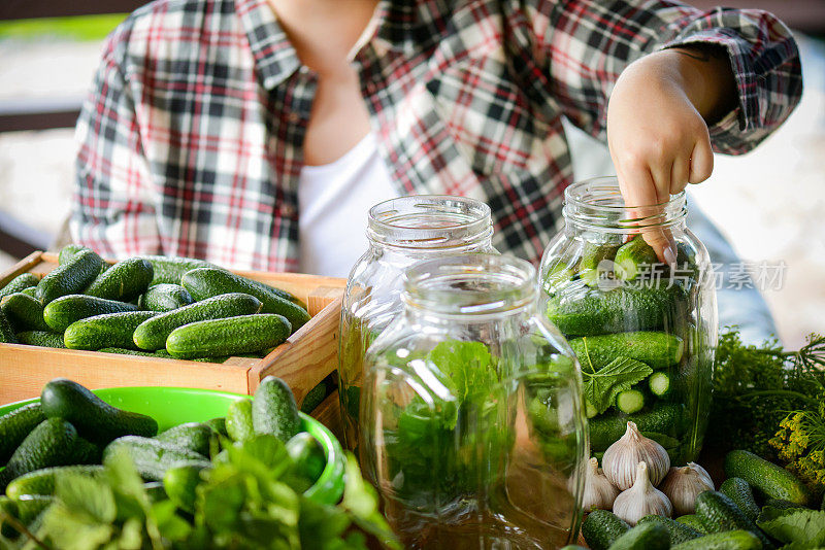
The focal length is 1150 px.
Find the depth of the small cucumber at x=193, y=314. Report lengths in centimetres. Depth: 96.4 cm.
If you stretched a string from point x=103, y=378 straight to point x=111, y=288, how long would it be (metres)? My estimate is 0.120 m.
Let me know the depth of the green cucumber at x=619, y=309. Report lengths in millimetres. Approximately 922 mm.
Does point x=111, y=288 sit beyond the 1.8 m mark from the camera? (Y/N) N.
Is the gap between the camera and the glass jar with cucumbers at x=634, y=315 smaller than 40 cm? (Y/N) N.
